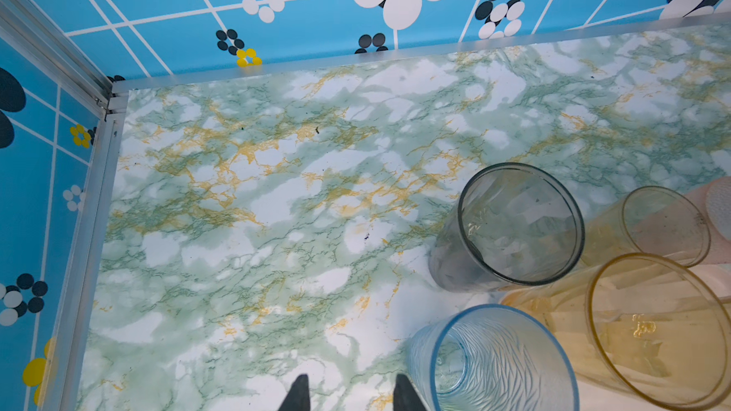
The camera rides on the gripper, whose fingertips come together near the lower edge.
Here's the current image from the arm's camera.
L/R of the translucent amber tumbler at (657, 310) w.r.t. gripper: right
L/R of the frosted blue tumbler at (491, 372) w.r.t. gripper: right
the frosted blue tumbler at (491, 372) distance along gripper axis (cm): 11
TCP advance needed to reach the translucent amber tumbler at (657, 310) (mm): 87
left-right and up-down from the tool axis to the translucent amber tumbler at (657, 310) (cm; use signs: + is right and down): 22, 5
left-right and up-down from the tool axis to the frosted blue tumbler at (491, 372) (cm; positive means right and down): 13, 13
